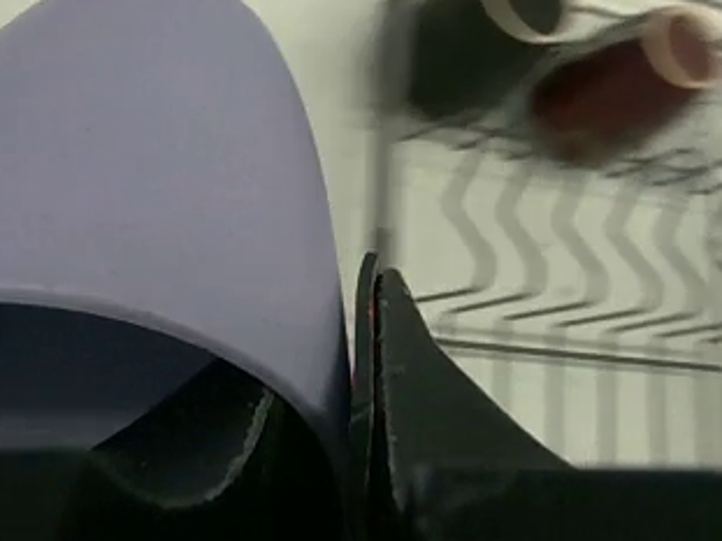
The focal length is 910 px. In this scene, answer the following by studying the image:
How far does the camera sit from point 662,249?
511mm

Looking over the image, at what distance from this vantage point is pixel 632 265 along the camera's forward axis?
1.645 feet

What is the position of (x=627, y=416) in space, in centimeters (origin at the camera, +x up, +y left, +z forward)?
(-7.7, -14.1, 48.3)

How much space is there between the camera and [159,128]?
114mm

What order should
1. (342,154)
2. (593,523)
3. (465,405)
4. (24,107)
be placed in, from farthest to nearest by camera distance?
(342,154) → (24,107) → (465,405) → (593,523)

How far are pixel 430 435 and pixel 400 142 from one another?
38.9 centimetres

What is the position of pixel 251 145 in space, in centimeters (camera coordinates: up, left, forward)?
(1.7, 1.5, 12.3)

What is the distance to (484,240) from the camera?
471mm

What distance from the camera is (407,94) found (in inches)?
17.37

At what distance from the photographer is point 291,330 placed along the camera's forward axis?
10.2cm

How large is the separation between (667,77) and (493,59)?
79 mm

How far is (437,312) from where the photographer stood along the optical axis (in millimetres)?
455

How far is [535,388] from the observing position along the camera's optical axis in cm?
46.7

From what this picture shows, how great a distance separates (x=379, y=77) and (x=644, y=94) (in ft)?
0.444

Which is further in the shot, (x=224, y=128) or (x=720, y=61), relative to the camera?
(x=720, y=61)

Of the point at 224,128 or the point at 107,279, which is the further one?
the point at 224,128

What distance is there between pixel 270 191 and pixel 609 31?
0.351 metres

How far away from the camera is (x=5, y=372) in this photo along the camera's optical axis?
0.470 ft

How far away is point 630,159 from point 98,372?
420 millimetres

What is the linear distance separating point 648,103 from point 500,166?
0.094m

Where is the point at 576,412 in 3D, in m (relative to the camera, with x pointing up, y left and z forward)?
(-0.072, -0.112, 0.473)

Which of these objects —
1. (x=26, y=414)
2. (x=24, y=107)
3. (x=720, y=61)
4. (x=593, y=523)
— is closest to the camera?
(x=593, y=523)

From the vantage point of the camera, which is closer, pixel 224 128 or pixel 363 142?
pixel 224 128
